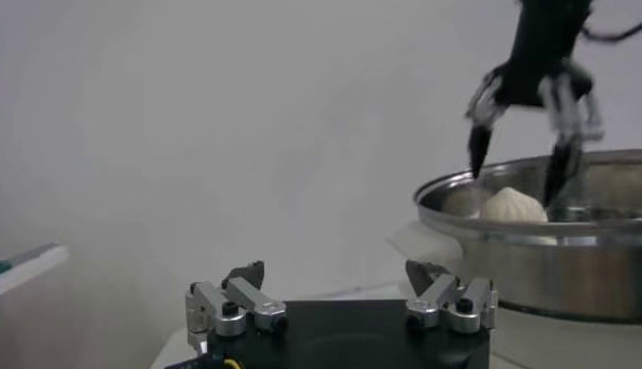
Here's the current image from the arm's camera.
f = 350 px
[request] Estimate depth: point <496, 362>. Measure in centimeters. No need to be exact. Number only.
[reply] 31
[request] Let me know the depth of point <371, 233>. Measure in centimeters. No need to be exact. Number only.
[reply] 66
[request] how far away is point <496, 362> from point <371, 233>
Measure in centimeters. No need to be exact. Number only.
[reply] 36
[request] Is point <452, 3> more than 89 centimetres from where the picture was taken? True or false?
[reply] False.
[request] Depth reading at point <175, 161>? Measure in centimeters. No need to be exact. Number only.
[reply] 62
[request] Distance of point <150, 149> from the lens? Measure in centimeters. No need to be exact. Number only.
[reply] 62
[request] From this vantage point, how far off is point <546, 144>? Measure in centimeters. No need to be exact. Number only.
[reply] 65
